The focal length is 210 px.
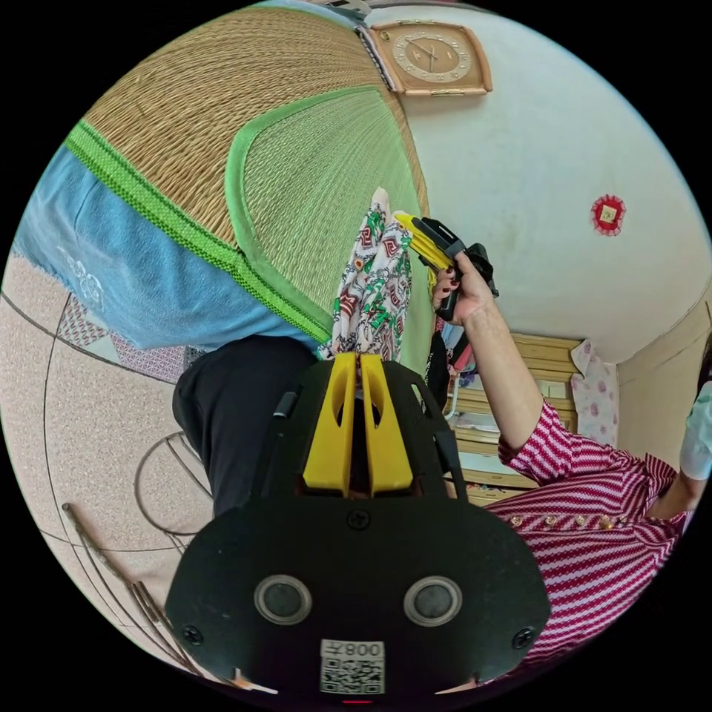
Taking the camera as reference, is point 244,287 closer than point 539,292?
Yes

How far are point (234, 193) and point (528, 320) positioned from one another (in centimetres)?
245.5

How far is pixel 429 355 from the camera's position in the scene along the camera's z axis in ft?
4.771

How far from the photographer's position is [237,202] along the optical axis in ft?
0.377

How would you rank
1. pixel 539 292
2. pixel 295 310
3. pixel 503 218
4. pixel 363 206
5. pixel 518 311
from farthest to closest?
1. pixel 518 311
2. pixel 539 292
3. pixel 503 218
4. pixel 363 206
5. pixel 295 310

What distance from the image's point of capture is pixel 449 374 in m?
1.503

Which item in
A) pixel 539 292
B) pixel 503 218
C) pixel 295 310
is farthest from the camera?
pixel 539 292

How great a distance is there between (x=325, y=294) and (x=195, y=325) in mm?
149

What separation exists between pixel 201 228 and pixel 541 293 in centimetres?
214.1

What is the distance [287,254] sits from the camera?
17.9cm

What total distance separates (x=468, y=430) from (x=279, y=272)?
7.360 feet

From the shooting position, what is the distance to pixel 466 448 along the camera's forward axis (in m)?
1.858

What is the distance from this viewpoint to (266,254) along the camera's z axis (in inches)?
6.11

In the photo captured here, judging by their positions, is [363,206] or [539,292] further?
[539,292]

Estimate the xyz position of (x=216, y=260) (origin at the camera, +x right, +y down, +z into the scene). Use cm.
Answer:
(-10.2, -7.2, 11.5)

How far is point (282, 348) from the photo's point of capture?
0.726 feet

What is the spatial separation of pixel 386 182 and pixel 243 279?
522 millimetres

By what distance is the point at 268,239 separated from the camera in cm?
15.5

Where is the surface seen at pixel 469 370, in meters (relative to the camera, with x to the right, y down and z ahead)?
(1.003, 0.074, 1.767)

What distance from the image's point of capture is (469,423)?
6.312ft

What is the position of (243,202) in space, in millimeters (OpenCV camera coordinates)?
(-93, -128, 120)

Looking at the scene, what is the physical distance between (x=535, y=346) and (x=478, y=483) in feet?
5.131

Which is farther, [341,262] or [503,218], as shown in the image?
[503,218]
